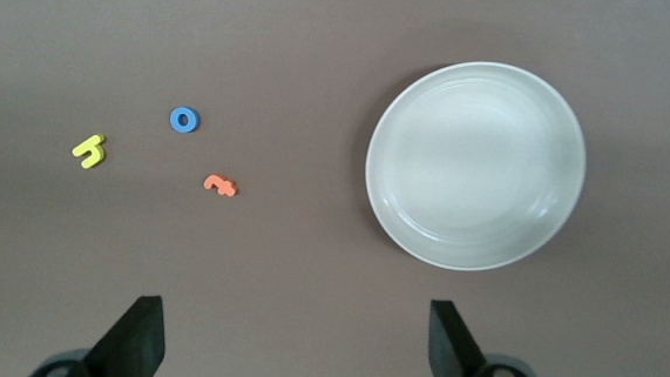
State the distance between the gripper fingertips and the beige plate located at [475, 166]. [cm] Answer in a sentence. I'd put it at 31.2 centimeters.
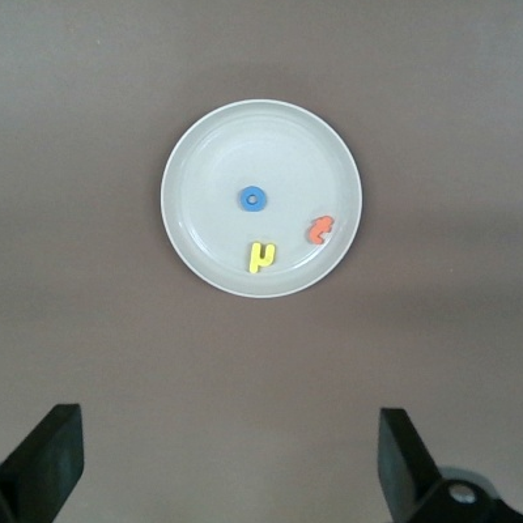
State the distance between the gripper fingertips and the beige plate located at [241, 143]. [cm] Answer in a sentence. I'd put it at 37.3 centimeters.
